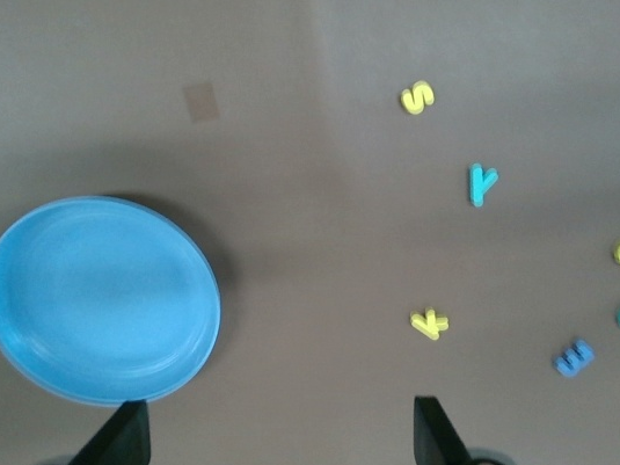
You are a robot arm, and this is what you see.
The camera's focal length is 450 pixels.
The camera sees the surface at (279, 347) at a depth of 17.2 inches.
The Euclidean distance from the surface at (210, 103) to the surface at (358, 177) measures 5.5 inches.
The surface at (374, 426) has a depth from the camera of 18.6 inches.
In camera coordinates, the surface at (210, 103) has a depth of 14.5 inches.
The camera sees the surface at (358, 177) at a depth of 15.5 inches.
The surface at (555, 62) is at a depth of 14.8 inches.
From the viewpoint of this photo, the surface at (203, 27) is 13.9 inches away.
